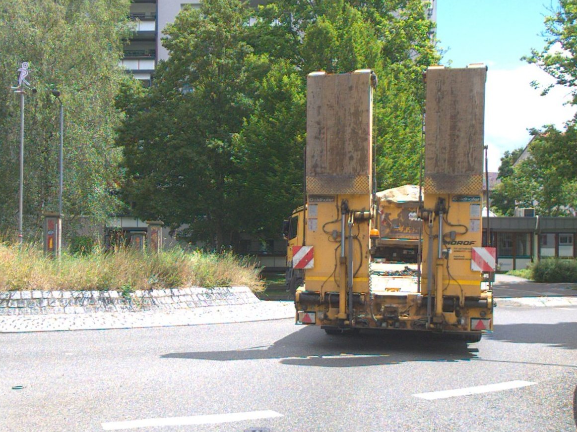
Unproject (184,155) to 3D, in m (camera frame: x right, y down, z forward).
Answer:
(-4.50, -2.49, 34.33)

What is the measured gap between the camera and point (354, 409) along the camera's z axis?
22.2 feet

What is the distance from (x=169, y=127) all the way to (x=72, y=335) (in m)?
24.3

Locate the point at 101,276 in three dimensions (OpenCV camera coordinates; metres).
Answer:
(-3.54, 1.09, 14.92)

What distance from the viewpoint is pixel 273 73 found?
32.2 m

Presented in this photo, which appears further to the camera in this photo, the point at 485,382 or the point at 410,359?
the point at 410,359

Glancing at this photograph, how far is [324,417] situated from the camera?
648 centimetres

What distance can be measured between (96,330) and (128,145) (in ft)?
84.8

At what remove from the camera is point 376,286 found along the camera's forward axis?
10769 mm

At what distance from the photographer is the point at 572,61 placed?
126 feet

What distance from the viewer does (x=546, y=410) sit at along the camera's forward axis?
22.6 feet

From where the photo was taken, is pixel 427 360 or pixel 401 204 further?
pixel 401 204

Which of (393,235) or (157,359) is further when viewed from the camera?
(393,235)

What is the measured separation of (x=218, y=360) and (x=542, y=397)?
12.1 feet

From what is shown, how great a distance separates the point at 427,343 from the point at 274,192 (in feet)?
67.2

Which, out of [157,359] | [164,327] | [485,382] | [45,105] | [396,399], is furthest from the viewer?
[45,105]

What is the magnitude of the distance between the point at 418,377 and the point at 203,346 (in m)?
3.32

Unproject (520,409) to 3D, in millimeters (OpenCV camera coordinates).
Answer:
(1966, 1574, 6950)

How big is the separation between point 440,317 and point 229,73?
30789 mm

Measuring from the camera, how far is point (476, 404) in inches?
283

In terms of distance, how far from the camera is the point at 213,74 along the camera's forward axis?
42.3m

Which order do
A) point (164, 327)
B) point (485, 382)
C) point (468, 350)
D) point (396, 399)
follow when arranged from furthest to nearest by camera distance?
1. point (164, 327)
2. point (468, 350)
3. point (485, 382)
4. point (396, 399)

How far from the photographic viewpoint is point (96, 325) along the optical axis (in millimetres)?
12420
